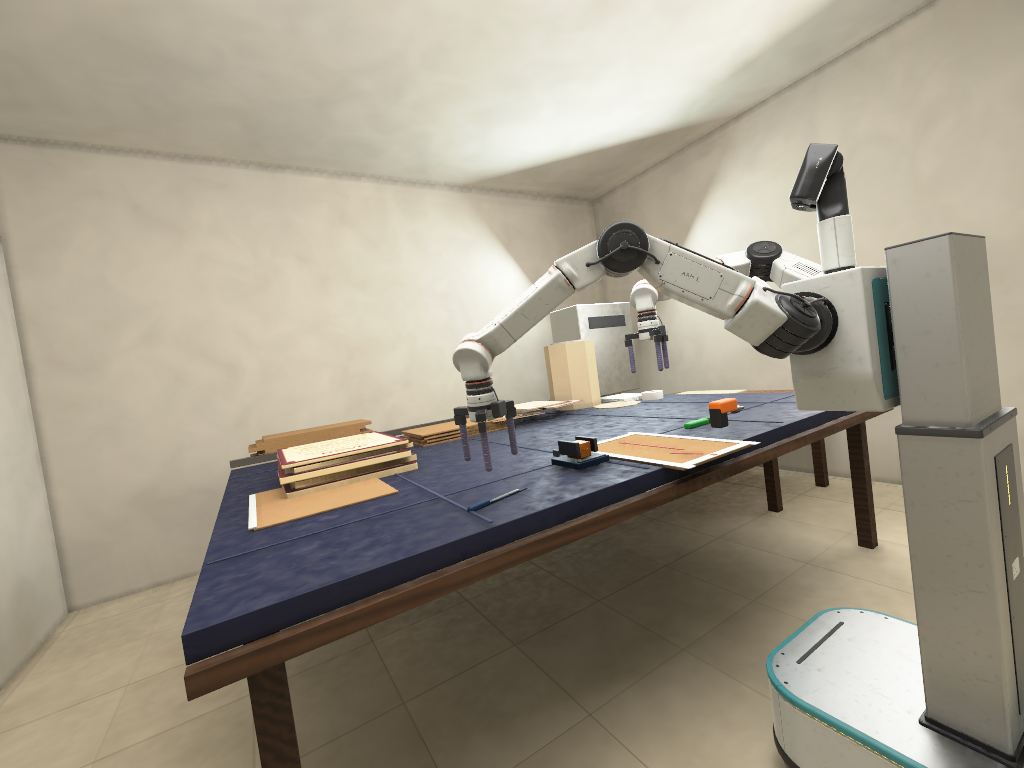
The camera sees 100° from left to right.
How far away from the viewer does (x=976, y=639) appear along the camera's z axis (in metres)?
0.81

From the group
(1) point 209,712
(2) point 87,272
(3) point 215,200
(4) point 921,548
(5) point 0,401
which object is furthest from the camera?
(3) point 215,200

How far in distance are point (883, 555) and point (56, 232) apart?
481.6 centimetres

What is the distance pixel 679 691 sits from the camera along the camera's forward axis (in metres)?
1.39

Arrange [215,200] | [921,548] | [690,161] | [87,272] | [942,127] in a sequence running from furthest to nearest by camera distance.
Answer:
[690,161] > [215,200] > [87,272] > [942,127] > [921,548]

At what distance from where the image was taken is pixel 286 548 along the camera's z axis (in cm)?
100.9

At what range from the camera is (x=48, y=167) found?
2.60 meters

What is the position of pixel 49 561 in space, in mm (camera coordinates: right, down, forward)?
(-2622, 1006, 2463)

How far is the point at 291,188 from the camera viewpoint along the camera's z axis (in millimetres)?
3279

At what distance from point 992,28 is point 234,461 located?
14.982 ft

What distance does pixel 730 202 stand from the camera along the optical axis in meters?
3.52

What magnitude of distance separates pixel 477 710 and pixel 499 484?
0.77 meters

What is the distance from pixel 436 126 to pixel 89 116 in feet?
6.38

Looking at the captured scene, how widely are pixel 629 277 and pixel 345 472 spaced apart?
3750 millimetres

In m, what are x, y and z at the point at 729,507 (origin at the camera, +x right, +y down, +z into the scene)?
(1.418, 0.805, 2.833)

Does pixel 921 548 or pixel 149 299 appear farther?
pixel 149 299

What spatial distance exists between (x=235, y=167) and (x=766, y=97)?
3873 mm

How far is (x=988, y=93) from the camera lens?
228.7 cm

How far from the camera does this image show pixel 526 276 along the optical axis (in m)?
4.35

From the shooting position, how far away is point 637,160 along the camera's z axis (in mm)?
3943

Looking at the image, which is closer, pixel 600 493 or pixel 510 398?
pixel 600 493

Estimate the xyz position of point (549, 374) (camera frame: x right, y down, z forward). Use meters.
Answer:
(0.268, -0.068, 3.107)

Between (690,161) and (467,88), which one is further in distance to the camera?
(690,161)
